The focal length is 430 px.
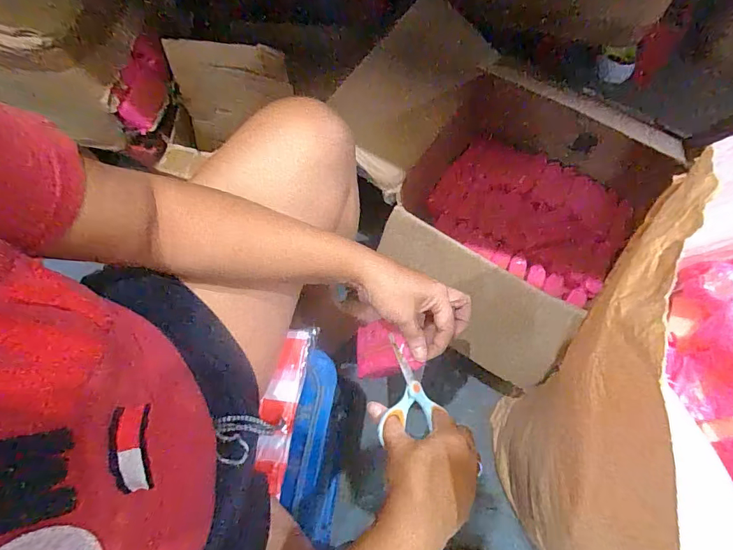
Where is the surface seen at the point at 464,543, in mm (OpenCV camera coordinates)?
(162, 444, 712)

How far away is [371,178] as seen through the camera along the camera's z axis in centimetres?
61.9

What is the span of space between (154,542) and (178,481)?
53 mm

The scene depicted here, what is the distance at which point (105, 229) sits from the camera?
0.342 m

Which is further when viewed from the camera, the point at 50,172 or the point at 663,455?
the point at 50,172

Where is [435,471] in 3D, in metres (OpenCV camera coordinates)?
(0.053, 0.151, 0.333)

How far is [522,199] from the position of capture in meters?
0.841

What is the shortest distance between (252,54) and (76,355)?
594 mm

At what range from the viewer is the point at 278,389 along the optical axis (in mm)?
535

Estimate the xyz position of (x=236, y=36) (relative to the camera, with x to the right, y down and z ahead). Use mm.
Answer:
(-204, -375, 677)

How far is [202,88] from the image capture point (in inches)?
29.70

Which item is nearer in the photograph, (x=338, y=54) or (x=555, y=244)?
(x=338, y=54)

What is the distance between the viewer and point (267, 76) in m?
0.709

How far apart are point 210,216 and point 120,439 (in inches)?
7.90

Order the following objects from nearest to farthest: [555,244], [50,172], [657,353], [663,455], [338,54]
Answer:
[657,353], [663,455], [50,172], [338,54], [555,244]

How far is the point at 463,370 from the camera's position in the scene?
2.519 ft

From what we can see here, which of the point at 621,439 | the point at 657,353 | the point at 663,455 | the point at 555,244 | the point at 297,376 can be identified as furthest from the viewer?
the point at 555,244

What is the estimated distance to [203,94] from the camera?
76.2cm

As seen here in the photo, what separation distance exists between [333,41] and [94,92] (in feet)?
1.359

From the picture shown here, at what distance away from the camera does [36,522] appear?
0.221 m

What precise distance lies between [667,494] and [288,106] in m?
0.446

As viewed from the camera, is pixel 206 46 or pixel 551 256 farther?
pixel 551 256

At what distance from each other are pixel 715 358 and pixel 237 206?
40.6cm
